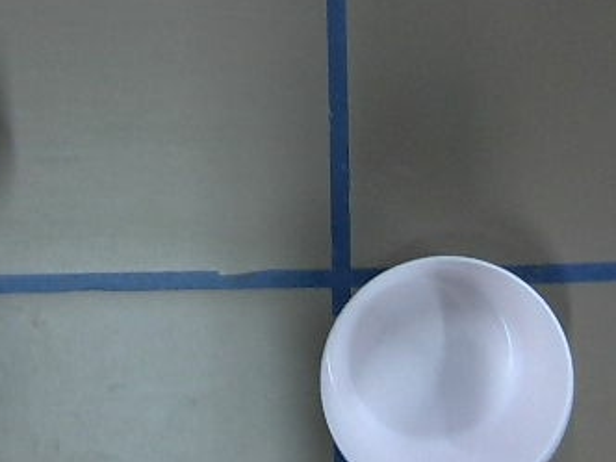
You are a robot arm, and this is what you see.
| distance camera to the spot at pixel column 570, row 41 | 44.0 cm |
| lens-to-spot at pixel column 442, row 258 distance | 40.9 cm |
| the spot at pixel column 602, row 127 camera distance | 44.6 cm |
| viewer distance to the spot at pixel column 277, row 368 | 45.5 cm |
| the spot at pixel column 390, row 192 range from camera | 44.6 cm |
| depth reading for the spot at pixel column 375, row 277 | 41.0 cm |
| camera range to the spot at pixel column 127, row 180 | 43.9 cm |
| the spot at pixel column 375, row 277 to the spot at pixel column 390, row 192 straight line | 5.6 cm |
